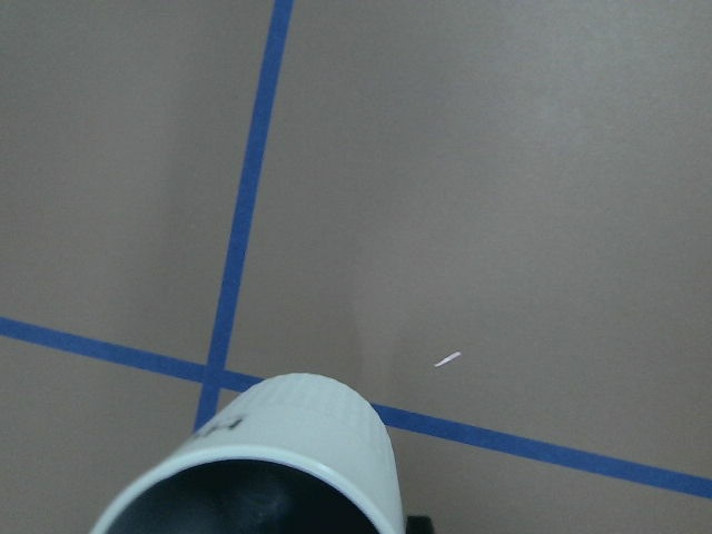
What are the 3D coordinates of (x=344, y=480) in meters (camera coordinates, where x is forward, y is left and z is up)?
(0.110, 0.003, -0.046)

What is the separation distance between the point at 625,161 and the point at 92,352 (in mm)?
296

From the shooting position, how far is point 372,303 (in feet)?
0.882

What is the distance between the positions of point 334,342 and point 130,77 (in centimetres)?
17.8

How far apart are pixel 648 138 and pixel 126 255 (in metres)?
0.278

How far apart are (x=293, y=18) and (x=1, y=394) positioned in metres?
0.256

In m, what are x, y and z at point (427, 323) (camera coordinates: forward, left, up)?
(0.267, -0.037, -0.030)

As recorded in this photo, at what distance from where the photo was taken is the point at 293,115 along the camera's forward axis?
0.270 metres

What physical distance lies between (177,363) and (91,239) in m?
0.081

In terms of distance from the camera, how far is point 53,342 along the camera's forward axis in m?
0.277

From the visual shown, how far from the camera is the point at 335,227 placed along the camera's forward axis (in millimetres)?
270

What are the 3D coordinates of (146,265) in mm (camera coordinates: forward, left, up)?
(275, 113, 0)

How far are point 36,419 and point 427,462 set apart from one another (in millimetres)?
212

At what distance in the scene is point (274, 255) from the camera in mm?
271

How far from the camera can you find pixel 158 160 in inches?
10.79

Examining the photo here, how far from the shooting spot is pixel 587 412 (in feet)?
0.864

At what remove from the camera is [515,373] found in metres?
0.265

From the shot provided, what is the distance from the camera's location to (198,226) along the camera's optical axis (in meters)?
0.273
